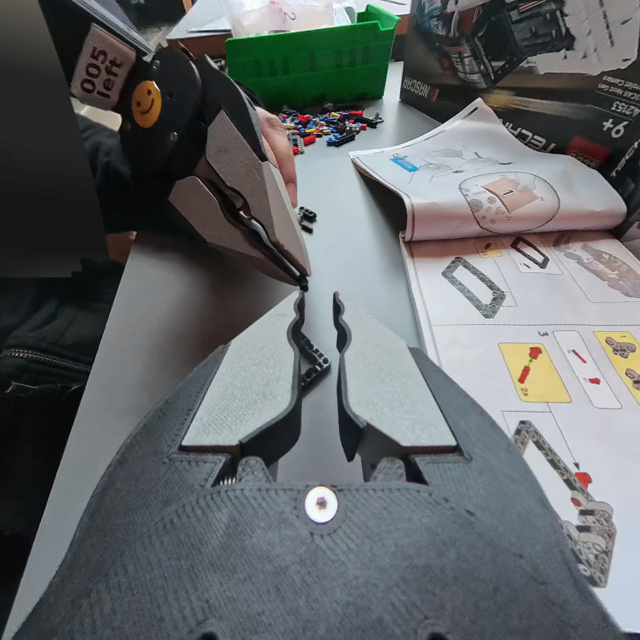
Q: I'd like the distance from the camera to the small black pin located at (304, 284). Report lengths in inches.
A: 6.0 inches
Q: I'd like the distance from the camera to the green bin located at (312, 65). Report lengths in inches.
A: 18.0 inches
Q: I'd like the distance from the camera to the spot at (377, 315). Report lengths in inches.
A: 8.7 inches
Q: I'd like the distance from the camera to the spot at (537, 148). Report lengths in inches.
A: 12.4 inches
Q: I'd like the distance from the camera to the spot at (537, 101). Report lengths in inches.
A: 11.9 inches
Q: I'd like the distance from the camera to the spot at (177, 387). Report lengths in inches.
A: 3.1 inches
